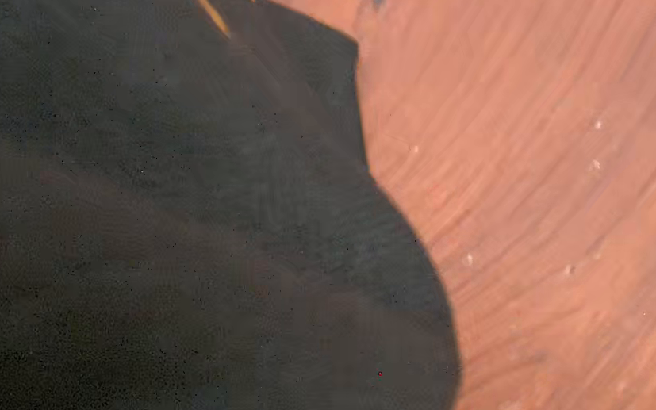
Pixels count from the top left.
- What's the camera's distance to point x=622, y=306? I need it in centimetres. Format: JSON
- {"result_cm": 12.5}
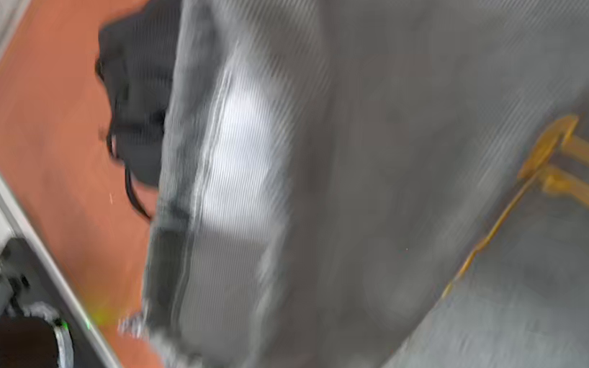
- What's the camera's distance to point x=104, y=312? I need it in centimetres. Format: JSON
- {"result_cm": 32.9}
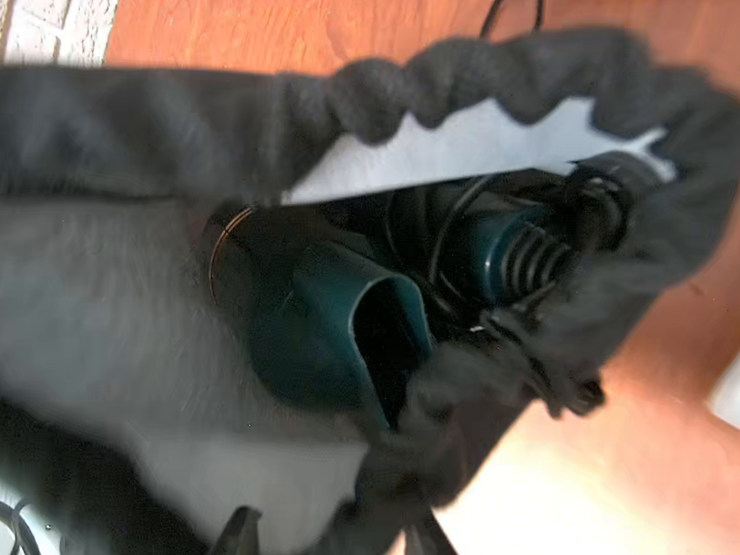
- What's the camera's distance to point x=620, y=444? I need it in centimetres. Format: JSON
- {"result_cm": 18.0}
